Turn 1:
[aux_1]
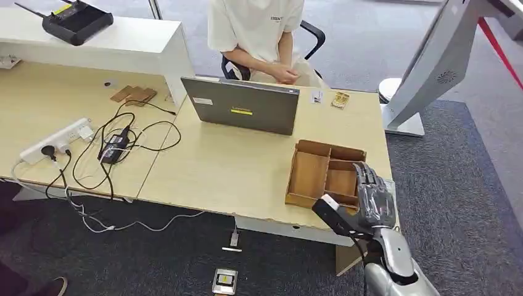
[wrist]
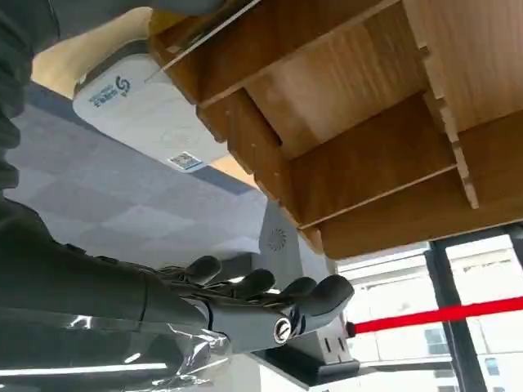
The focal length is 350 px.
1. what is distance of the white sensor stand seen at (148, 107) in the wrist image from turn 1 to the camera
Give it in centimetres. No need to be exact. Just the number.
25
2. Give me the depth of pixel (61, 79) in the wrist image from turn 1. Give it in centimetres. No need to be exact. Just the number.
25
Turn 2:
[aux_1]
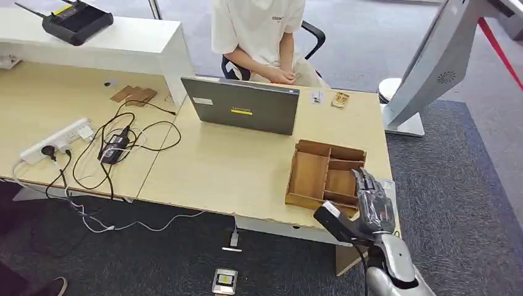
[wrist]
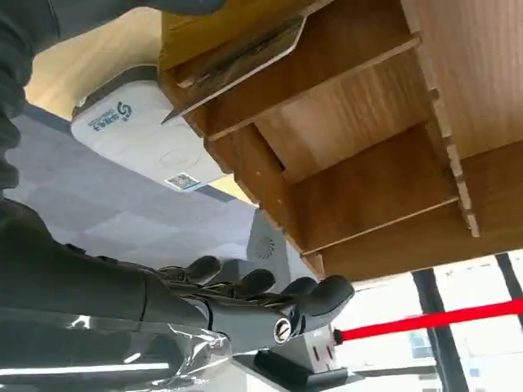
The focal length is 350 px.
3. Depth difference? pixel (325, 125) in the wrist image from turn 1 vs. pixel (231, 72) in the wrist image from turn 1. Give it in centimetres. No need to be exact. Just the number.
6
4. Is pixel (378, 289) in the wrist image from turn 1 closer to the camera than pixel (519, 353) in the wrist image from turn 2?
No.
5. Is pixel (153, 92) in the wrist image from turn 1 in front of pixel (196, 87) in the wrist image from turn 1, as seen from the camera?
No.
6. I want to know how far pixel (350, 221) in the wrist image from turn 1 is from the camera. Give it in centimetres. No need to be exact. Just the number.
24
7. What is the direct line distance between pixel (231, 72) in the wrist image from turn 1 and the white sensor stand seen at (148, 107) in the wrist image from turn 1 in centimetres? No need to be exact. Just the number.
11
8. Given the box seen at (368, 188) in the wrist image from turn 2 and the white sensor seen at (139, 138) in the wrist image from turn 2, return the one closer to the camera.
box
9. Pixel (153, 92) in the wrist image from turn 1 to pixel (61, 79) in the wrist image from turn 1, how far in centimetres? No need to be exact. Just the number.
8
